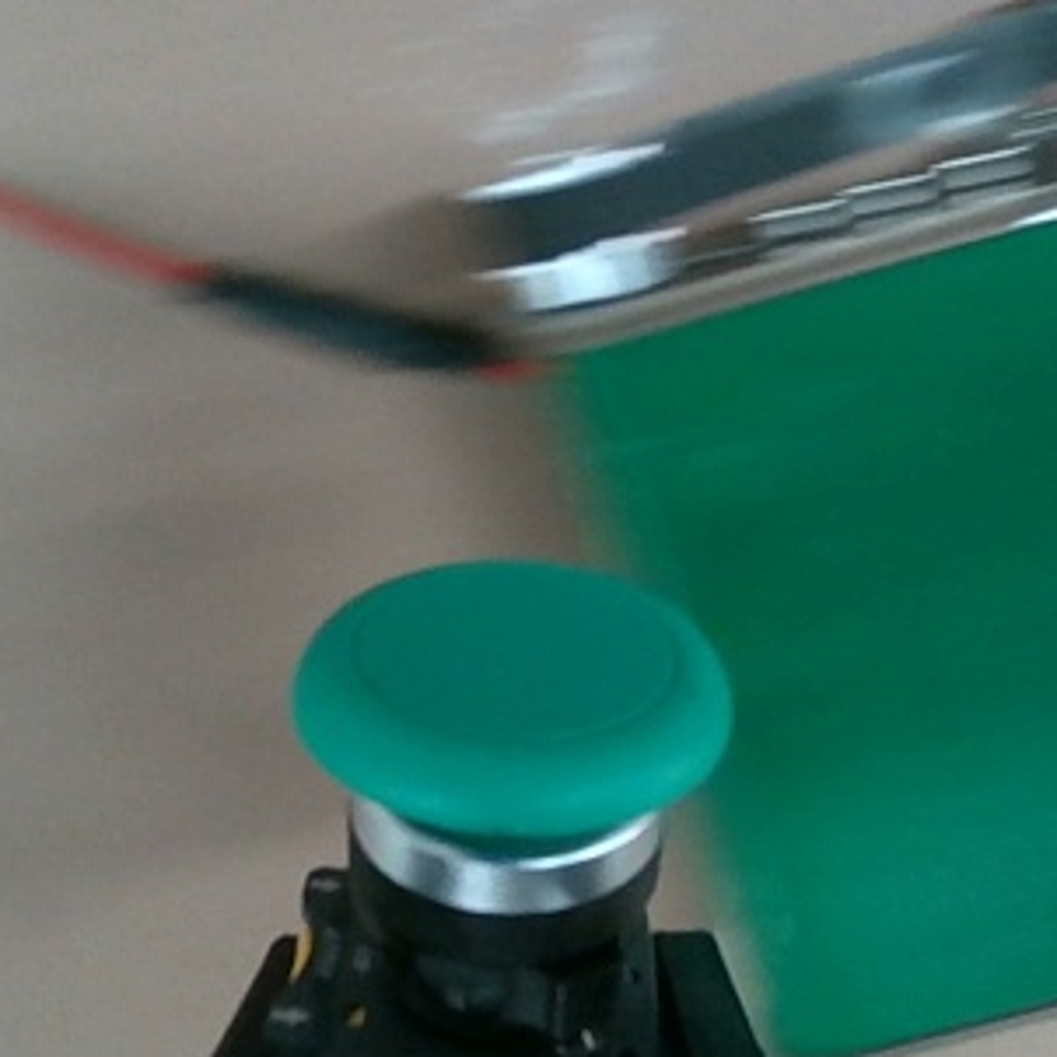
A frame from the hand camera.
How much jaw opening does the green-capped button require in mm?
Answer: To fit around the green-capped button, the fingers should spread 39 millimetres.
